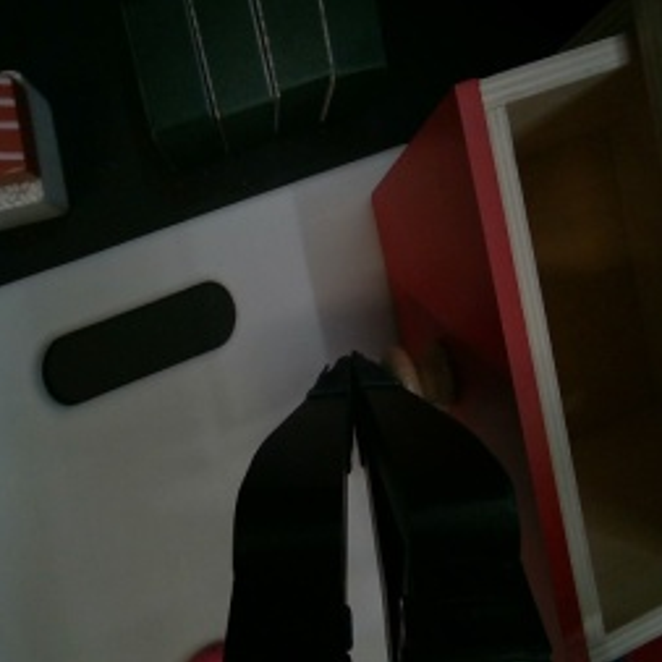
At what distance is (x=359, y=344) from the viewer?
0.196 metres

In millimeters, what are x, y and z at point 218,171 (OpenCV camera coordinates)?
(-51, -54, 184)

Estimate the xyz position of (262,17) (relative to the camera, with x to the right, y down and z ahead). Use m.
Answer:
(-0.026, -0.088, 0.152)

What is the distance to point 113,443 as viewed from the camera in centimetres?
17.7

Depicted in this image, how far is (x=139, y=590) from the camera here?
179 mm

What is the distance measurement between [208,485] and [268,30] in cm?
14.4

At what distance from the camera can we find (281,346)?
18.9cm

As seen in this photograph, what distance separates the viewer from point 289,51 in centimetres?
15.3

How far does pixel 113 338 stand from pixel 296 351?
0.262ft

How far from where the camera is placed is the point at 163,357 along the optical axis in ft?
0.590

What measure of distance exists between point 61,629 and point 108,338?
0.313ft

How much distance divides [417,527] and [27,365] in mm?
174

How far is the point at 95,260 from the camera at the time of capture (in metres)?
0.174

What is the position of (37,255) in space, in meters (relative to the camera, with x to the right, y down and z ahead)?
(-0.124, -0.024, 0.170)

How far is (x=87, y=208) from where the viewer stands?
173 mm

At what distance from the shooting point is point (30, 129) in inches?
5.98

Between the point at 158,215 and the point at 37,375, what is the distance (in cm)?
7.1

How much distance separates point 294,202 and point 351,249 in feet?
0.103
